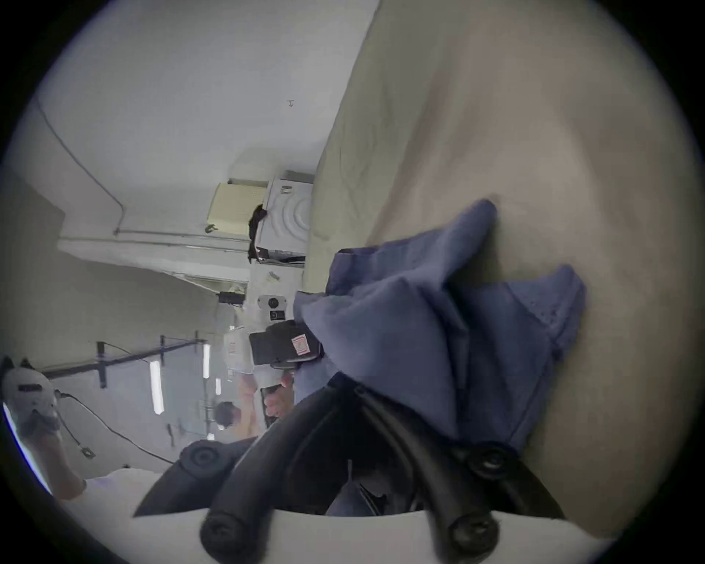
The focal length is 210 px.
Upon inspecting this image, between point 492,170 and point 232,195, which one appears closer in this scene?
point 492,170

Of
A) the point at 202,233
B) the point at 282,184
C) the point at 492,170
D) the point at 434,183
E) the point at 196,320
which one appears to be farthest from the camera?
the point at 196,320

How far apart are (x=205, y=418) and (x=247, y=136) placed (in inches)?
189.46

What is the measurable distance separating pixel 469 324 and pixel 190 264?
2597 mm

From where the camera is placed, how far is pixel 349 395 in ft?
0.275

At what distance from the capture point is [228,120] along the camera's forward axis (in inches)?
34.68

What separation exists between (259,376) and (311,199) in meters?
1.369

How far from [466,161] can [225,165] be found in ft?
6.025

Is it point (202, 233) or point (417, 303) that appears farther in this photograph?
point (202, 233)

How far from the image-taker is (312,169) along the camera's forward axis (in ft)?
4.695

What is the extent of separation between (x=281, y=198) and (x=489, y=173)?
148.2cm

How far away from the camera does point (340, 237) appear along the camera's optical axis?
0.312 meters

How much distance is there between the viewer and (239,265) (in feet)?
6.668

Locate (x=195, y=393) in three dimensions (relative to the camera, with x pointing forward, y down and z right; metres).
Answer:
(3.044, 2.247, -3.178)

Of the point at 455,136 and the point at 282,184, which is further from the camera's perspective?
the point at 282,184

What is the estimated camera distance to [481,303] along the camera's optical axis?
73 millimetres

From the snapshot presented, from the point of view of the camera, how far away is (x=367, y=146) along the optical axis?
0.217m

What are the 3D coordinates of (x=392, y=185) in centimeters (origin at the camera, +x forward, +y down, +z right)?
(14.9, -7.5, 3.1)

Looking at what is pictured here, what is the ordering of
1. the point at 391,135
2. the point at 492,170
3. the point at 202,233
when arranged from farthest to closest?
1. the point at 202,233
2. the point at 391,135
3. the point at 492,170

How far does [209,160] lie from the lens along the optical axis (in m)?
1.199

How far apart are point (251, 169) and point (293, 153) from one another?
16.29 inches

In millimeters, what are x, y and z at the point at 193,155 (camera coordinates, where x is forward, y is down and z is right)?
(1106, -983, -1230)

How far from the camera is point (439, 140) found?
9.2cm
